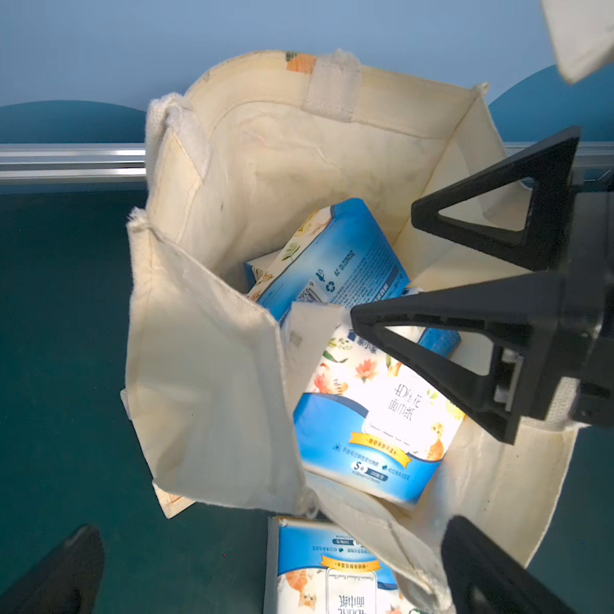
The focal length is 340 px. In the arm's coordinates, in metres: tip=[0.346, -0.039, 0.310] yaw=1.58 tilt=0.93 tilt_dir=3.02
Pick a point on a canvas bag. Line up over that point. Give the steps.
Canvas bag: at (290, 133)
Going straight down, the gripper lands at: (224, 504)
Offset right in the picture ≈ 0.026 m
Offset up in the picture ≈ 0.232 m
Picture right, in the arm's axes = (cos(yaw), sin(yaw)) = (cos(1.58), sin(1.58)) = (-0.009, 1.000)
Picture up, in the arm's axes = (-sin(yaw), cos(yaw)) = (-1.000, -0.009)
Move = offset right * picture right + offset up * picture up = 0.026 * (-0.009, 1.000) + 0.232 * (-1.000, -0.009) = (-0.232, 0.024) m
Target = tip + move = (0.346, -0.039) + (-0.232, 0.024) = (0.114, -0.015) m
Length of the move = sqrt((-0.232)^2 + 0.024^2) = 0.233 m
Already lined up (within 0.02 m)? 0.233 >= 0.02, so no
